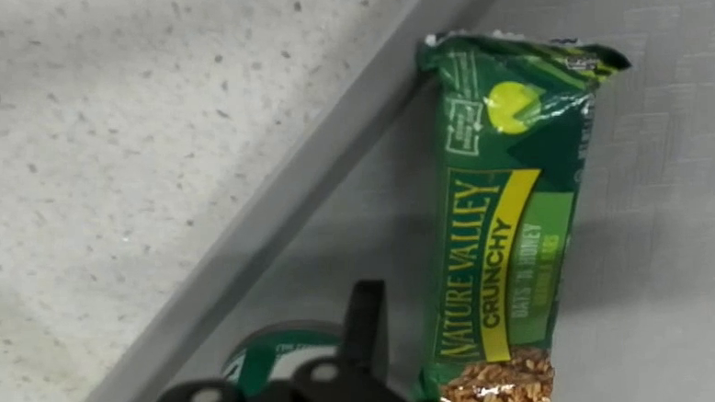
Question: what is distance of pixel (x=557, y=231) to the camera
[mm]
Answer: 185 millimeters

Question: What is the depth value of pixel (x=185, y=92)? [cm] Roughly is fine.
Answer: 20 centimeters

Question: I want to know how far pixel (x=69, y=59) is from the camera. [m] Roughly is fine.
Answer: 0.19 meters

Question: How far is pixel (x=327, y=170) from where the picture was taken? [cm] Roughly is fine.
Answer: 19 centimeters

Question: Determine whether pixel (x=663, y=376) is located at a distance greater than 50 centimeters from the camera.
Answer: no

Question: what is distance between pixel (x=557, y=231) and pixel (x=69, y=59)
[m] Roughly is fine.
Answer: 0.14 meters

